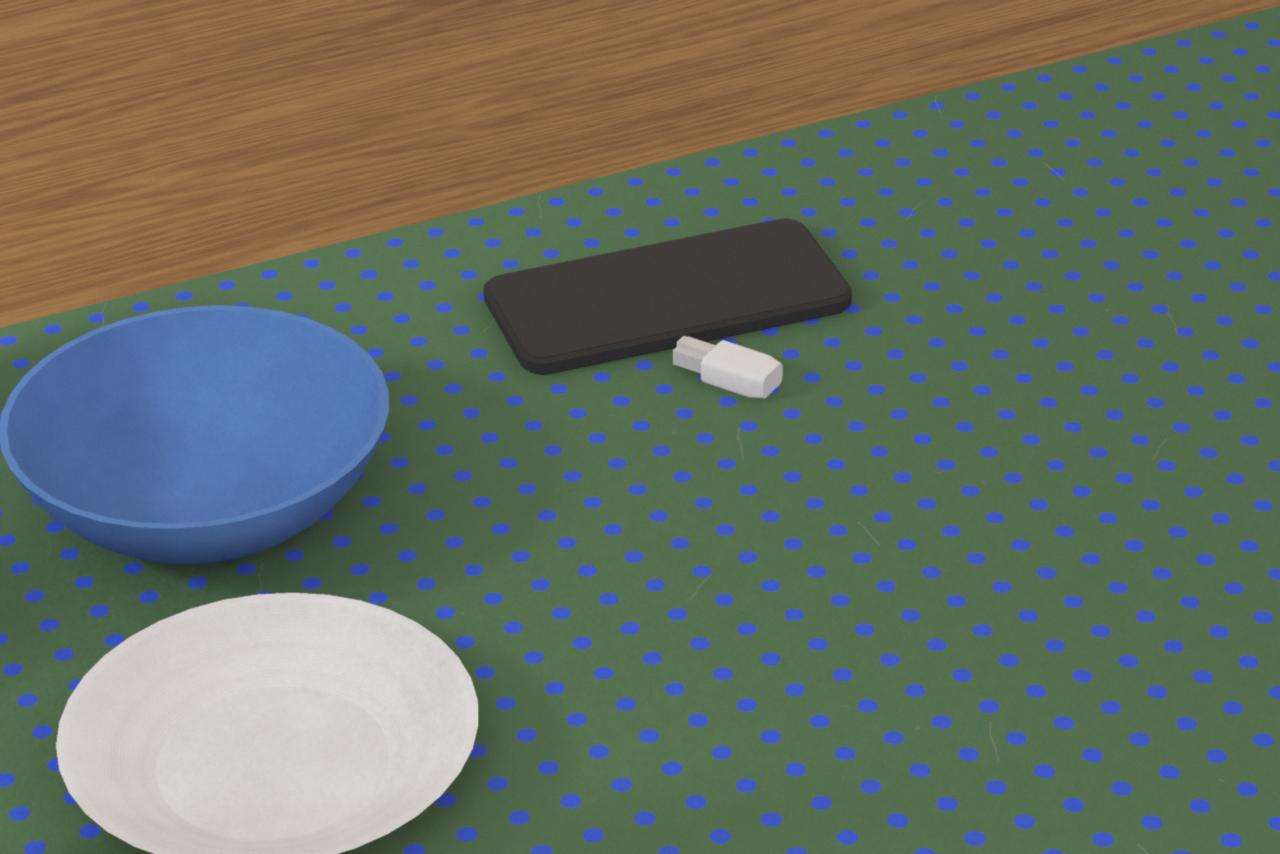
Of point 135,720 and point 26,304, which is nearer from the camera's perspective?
point 135,720

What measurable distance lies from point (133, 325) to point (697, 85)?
1.638 metres

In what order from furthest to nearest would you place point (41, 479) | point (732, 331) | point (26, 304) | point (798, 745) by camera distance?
point (26, 304) > point (732, 331) > point (41, 479) > point (798, 745)

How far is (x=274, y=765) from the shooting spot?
3.588ft

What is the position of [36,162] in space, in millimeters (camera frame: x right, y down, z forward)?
(-515, -226, 2757)

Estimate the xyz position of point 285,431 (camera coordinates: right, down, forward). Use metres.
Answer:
(-0.137, 0.002, 1.245)

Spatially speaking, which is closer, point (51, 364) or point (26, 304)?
point (51, 364)

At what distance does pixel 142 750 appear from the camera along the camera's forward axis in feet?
3.599

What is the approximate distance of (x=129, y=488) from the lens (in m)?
1.225

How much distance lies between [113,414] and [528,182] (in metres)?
1.490

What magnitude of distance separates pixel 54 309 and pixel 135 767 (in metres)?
1.523

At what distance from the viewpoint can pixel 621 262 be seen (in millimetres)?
1342

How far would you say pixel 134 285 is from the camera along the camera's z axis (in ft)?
8.514

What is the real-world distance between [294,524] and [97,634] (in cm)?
8.1

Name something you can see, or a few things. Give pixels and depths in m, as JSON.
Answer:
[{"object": "phone", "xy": [665, 295], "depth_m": 1.321}, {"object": "plug", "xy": [730, 366], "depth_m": 1.271}]

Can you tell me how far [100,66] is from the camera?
2894mm

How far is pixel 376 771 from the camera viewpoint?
1.090 metres

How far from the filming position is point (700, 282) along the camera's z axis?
132.8 cm
